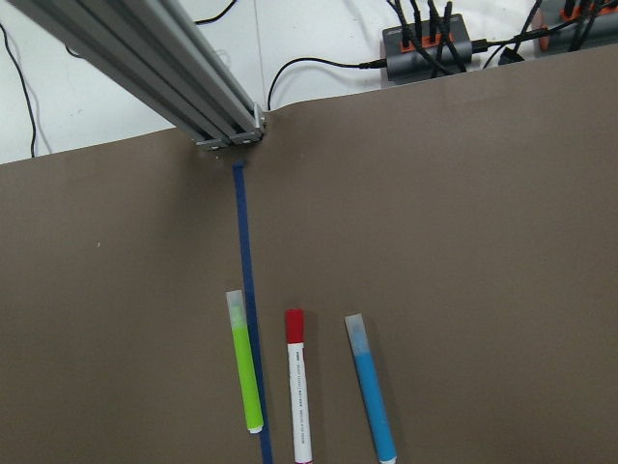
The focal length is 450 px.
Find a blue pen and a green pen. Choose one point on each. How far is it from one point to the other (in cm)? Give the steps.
Blue pen: at (372, 395), depth ≈ 39.5 cm
Green pen: at (254, 418), depth ≈ 41.0 cm
Difference in the image plane ≈ 10.9 cm
Depth difference = 41.0 - 39.5 = 1.5 cm
Distance = √(difference in the image plane² + depth difference²) = √(10.9² + 1.5²) = 11.0 cm
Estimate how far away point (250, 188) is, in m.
0.45
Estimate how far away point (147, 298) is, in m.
0.46
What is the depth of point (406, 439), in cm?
40.1
